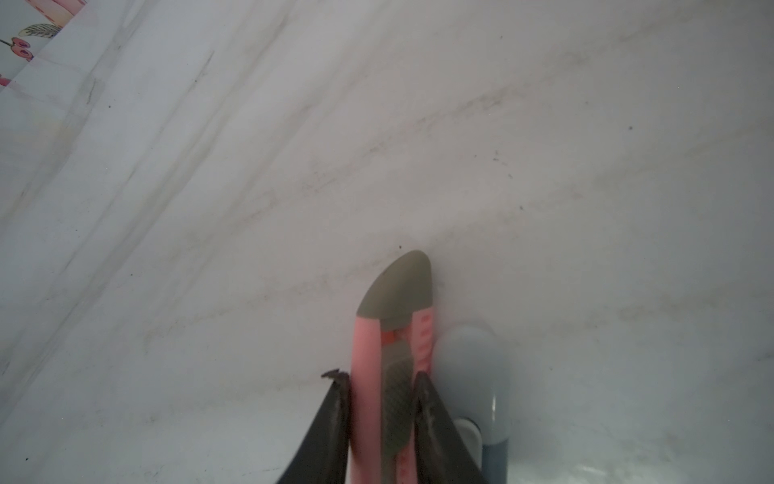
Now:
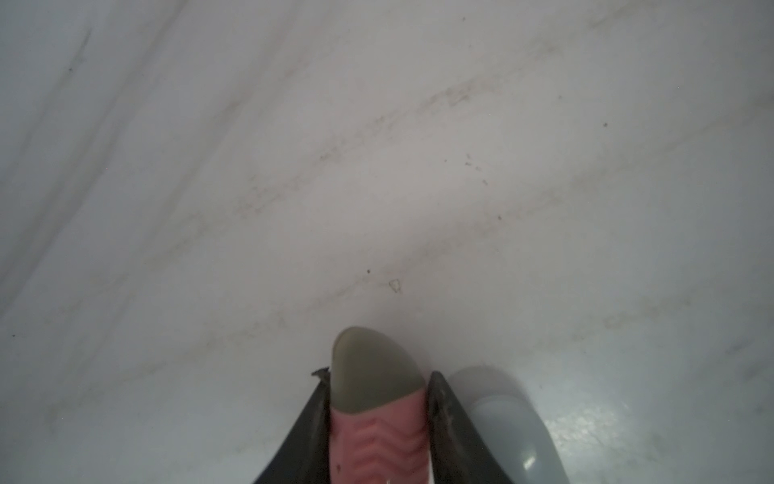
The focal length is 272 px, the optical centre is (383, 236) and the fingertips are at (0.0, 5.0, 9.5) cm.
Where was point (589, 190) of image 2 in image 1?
[608, 188]
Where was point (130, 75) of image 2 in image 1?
[235, 84]
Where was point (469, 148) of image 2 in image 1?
[497, 146]
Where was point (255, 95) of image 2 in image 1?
[324, 99]
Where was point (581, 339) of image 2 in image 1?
[592, 327]
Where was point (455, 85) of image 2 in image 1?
[489, 92]
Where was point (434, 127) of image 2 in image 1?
[468, 127]
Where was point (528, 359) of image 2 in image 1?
[539, 340]
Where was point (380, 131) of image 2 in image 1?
[421, 130]
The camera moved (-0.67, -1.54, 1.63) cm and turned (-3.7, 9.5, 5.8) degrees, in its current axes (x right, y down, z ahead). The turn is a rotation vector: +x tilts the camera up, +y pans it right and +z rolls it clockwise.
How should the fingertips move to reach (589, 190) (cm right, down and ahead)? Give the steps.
Same point in image 1: (608, 188)
Lens distortion: small
Without the rotation = (608, 188) rotated by (3.7, -9.5, -5.8) degrees = (537, 158)
Parallax in x = 537 - 589 = -52 px
Pixels from centre = 537 - 383 = 154 px
Depth = (focal length * move right - pixels from centre * move ahead) / parallax = (272 * (-0.67) - 154 * 1.63) / (-52) = (-182.24 - 251.02) / (-52) = -433.26 / (-52) = 8.3 cm
Right of the camera = (x - centre x) * depth / focal length = (589 - 383) * 8.3 / 272 = 6.3 cm
Down from the camera = (y - centre y) * depth / focal length = (190 - 236) * 8.3 / 272 = -1.4 cm
From the fingertips = (right, down, depth) - fingertips = (6.3, -1.4, 8.3) - (0.0, 5.0, 9.5) = (6.3, -6.4, -1.2) cm
If I closed now, would that point be between the fingertips? no
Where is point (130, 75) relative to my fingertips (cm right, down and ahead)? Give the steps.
Same point in image 1: (235, 84)
Lens distortion: small, but non-square pixels can throw off triangulation
Depth by eye: about 12.3 cm
Right of the camera: about -11.5 cm
Down from the camera: about -6.8 cm
From the fingertips = (right, down, depth) - fingertips = (-11.5, -6.8, 12.3) - (0.0, 5.0, 9.5) = (-11.5, -11.8, 2.8) cm
If I closed now, would that point be between the fingertips? no
